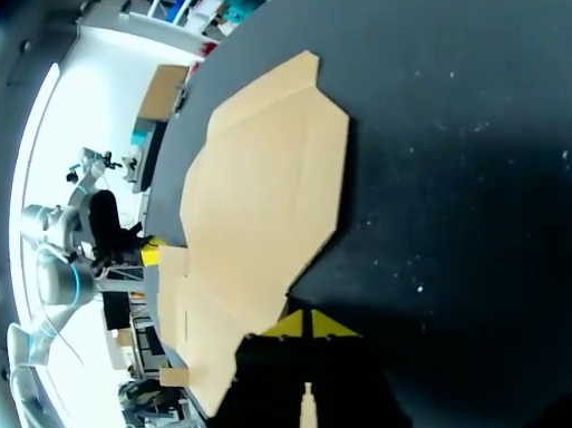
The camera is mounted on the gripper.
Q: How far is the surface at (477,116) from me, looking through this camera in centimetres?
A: roughly 6.7 cm
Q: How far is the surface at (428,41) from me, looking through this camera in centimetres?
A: roughly 8.4 cm
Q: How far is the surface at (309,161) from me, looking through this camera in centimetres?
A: roughly 13.7 cm
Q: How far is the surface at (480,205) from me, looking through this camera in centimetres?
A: roughly 6.6 cm
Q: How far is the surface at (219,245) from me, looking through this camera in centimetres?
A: roughly 21.3 cm
